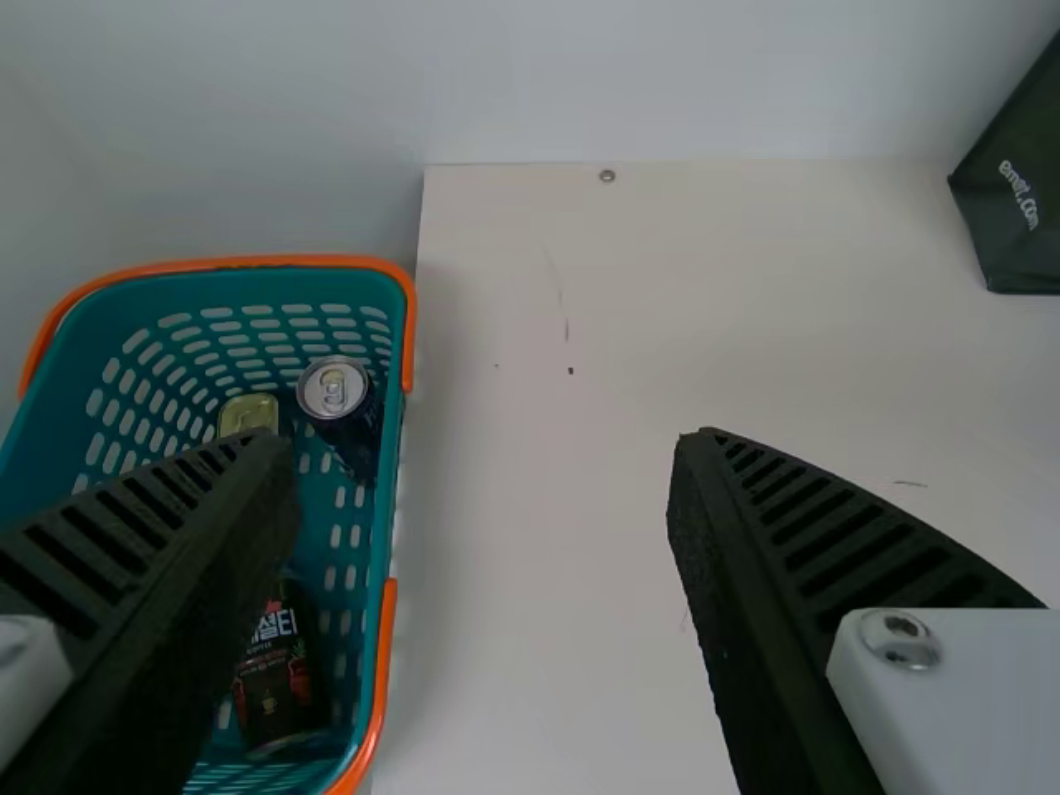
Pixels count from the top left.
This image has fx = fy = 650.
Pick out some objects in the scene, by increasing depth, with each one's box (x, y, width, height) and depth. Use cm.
1. dark blue can: [296, 354, 87, 131]; 48.4 cm
2. black bag: [949, 35, 111, 260]; 50.9 cm
3. teal plastic basket: [0, 255, 414, 540]; 52.6 cm

